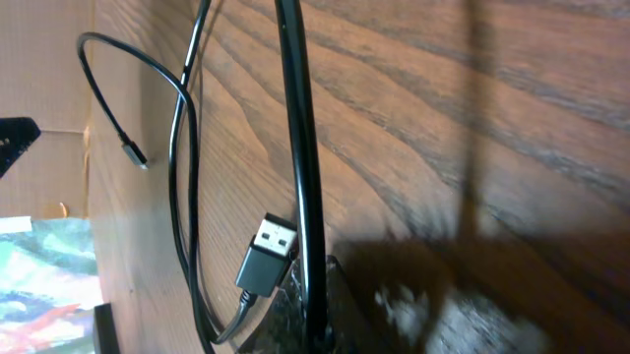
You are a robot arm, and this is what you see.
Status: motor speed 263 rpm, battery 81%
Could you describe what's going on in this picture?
A black cable with a metal-tipped connector at each end lies looped on a brown wood-grain surface. A dark, glossy strip runs down the middle of the view, close to the camera. At the left edge there is a blurry, colorful item in green, white and red.
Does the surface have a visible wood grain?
Yes, it does.
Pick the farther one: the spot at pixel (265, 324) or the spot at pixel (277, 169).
spot at pixel (277, 169)
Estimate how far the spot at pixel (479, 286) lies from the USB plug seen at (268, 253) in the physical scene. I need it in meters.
0.067
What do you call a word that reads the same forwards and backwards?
A word that reads the same in both directions is called a palindrome.
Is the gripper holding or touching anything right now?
I can't tell for sure, because the dark shapes at the bottom edge are too unclear to show whether they are gripping anything.
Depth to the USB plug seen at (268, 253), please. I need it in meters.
0.109
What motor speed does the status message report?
263 rpm
